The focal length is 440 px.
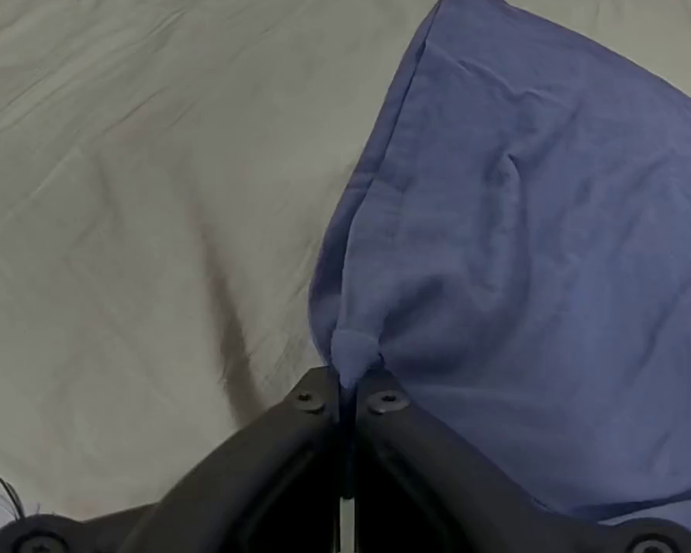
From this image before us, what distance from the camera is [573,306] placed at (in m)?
0.247

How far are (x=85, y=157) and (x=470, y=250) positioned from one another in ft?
0.786

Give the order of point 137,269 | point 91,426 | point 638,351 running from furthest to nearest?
point 638,351 > point 137,269 > point 91,426

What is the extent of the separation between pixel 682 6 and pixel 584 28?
18.83 inches

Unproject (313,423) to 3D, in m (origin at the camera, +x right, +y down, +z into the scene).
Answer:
(-0.007, 0.031, 0.090)

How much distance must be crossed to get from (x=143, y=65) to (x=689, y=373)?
0.443 m

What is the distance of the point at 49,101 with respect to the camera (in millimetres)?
244

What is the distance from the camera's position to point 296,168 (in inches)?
10.14

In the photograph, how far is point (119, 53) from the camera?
272 mm

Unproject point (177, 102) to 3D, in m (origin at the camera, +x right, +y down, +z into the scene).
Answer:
(-0.114, -0.112, 0.262)

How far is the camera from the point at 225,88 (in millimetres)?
275

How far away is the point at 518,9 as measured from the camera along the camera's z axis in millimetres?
396

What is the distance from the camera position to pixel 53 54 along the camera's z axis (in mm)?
262

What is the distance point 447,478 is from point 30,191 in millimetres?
263

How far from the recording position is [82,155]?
0.766 feet

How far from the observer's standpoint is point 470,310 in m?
0.230

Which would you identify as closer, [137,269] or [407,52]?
[137,269]

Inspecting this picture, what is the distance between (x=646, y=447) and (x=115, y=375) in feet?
0.953

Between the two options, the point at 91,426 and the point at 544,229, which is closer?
the point at 91,426

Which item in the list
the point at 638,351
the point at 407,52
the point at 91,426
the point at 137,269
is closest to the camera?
the point at 91,426

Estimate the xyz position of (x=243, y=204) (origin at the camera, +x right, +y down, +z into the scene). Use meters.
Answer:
(-0.058, -0.040, 0.241)

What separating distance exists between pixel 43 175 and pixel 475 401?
274mm

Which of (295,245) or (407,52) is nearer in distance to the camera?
(295,245)
